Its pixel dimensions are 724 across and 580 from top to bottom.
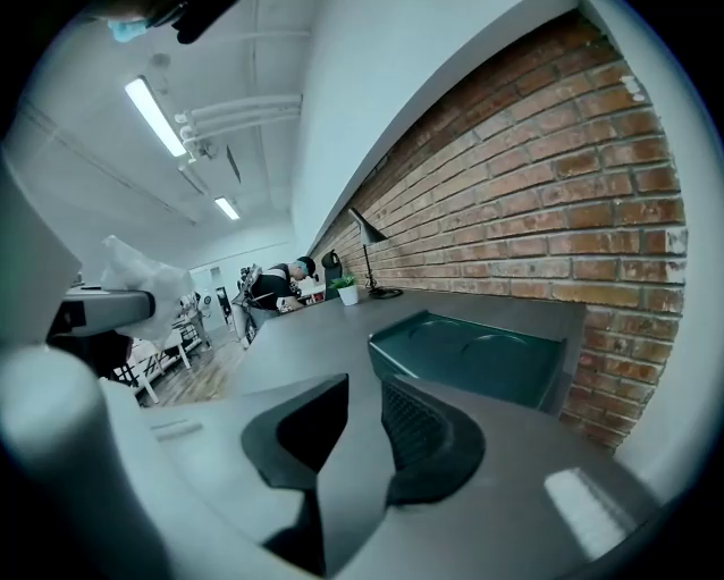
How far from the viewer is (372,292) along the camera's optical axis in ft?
3.26

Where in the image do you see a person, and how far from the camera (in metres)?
(283, 280), 1.547 metres

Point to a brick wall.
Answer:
(544,192)

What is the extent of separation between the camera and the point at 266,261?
184.16 inches

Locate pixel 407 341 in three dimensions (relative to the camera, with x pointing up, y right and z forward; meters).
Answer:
(-0.081, 0.072, 0.260)

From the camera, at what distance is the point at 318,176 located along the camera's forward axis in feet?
4.53

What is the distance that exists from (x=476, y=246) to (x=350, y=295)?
2.056 ft

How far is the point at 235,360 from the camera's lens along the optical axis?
2.41 meters

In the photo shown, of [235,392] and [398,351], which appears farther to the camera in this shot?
[235,392]

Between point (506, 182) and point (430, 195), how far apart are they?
0.995 ft

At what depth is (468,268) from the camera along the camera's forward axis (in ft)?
1.86

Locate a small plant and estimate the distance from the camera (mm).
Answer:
(347, 292), 903 mm

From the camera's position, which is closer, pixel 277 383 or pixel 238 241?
pixel 277 383

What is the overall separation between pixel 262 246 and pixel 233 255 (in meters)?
0.94

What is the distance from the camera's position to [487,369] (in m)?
0.15

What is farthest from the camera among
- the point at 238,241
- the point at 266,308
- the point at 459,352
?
the point at 238,241

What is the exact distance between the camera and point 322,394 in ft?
0.27

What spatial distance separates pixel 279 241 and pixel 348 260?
399.8 cm

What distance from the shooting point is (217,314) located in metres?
4.25

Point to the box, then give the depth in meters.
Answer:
(476, 356), 0.173 meters

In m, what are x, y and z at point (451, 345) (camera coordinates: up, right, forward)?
(-0.076, 0.121, 0.212)

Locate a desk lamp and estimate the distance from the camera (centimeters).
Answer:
(364, 244), 87.7 centimeters
